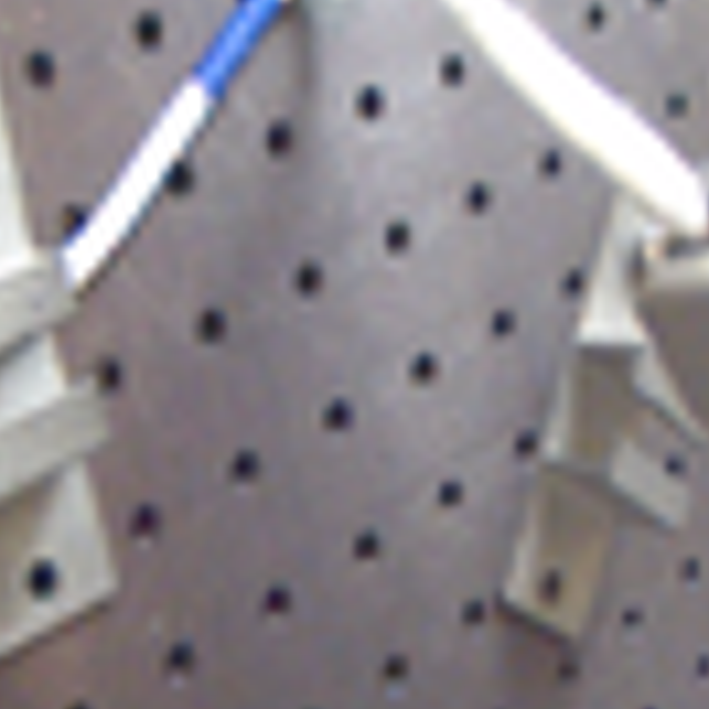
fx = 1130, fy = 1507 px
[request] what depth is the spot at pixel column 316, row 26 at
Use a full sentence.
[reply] The depth of the spot at pixel column 316, row 26 is 10.2 inches.
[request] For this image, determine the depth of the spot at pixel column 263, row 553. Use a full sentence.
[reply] From where the picture was taken, the spot at pixel column 263, row 553 is about 10.1 inches away.
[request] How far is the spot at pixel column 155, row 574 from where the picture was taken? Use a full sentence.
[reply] The depth of the spot at pixel column 155, row 574 is 9.6 inches.
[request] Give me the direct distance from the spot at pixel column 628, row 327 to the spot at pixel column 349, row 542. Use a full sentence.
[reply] The real-world distance between the spot at pixel column 628, row 327 and the spot at pixel column 349, row 542 is approximately 3.5 inches.
